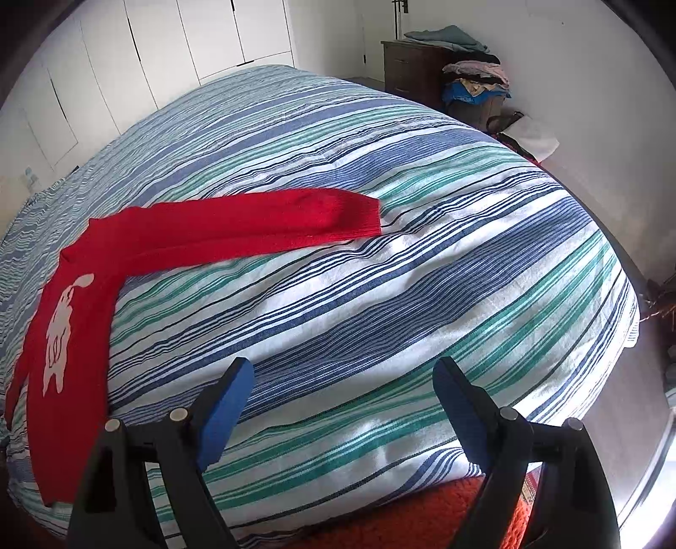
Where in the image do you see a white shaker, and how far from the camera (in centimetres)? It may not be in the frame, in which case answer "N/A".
N/A
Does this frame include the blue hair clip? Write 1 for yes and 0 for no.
0
